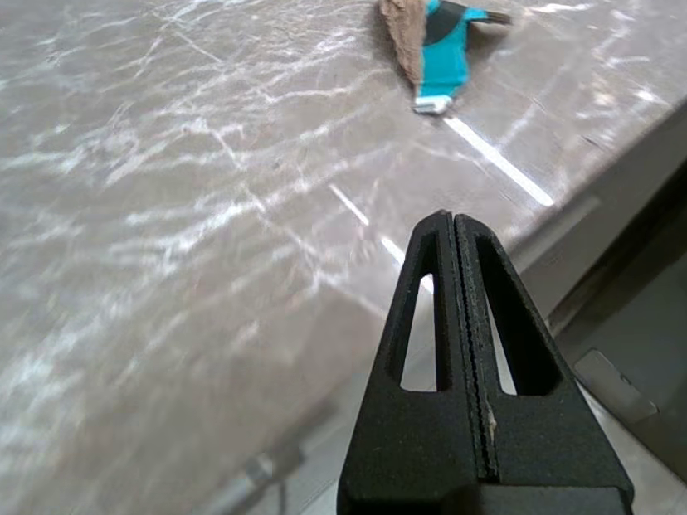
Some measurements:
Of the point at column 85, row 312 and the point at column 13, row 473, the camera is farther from the point at column 85, row 312.
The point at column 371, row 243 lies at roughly ten inches from the camera.
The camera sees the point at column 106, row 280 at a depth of nine inches.
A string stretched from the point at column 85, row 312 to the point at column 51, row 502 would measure three inches.
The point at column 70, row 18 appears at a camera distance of twelve inches.
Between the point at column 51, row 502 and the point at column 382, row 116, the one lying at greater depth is the point at column 382, row 116.
